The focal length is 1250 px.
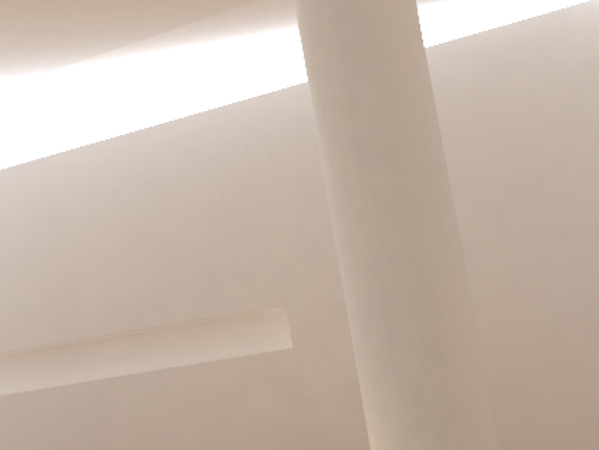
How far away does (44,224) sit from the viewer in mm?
7647

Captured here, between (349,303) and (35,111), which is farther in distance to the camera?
(35,111)

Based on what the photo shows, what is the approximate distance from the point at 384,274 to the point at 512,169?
340 centimetres

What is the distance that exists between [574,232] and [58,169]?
312cm

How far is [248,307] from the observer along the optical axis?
747 centimetres

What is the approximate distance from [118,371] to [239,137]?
1.64 m

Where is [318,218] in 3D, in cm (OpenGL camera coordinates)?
(11, 4, -750)

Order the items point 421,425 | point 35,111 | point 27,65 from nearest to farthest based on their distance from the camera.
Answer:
point 421,425 → point 27,65 → point 35,111

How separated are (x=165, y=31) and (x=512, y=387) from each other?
2.84 metres

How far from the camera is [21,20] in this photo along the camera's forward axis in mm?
6417

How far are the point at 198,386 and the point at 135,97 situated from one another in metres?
1.86

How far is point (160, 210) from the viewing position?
7589 mm

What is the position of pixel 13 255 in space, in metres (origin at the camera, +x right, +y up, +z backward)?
(-1.78, -0.19, -7.64)

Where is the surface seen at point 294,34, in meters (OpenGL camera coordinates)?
(-0.03, 1.15, -7.54)

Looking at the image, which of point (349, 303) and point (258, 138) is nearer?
point (349, 303)

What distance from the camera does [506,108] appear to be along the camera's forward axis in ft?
24.5

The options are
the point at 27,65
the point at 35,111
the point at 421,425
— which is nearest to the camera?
the point at 421,425

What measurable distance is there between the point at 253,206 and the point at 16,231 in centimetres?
150

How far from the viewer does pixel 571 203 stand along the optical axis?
7.37 m

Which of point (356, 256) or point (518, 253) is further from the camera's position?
point (518, 253)

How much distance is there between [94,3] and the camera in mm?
6338

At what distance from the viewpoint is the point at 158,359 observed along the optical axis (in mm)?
7702

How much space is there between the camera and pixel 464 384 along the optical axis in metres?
4.17
